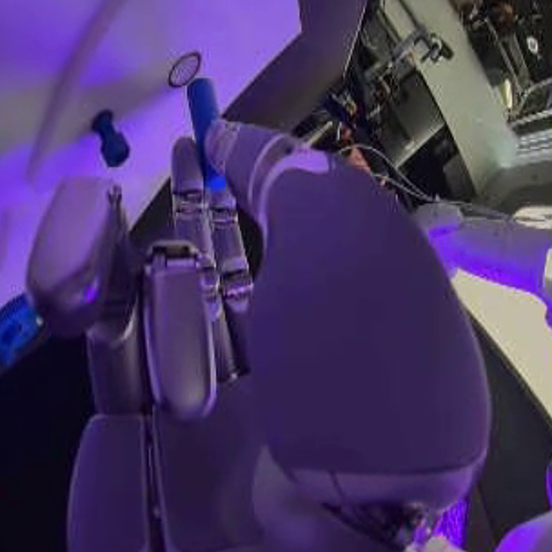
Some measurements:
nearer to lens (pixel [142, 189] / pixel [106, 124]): pixel [106, 124]
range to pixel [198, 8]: 8 centimeters
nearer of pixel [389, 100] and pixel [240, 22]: pixel [240, 22]
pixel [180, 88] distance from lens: 12 centimeters
